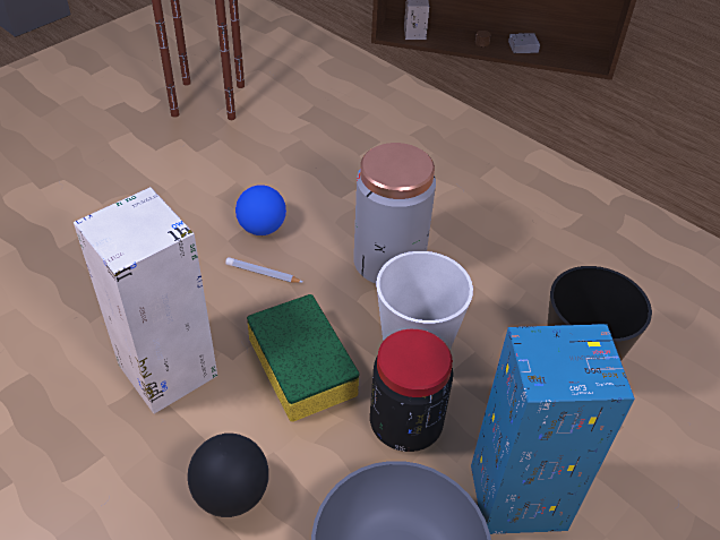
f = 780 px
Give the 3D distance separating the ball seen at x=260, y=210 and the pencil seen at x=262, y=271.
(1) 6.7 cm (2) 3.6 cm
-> 1
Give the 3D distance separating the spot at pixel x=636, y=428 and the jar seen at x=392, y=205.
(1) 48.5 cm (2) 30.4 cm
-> 2
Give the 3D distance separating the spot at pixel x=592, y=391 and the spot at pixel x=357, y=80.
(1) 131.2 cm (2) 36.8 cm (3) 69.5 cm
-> 3
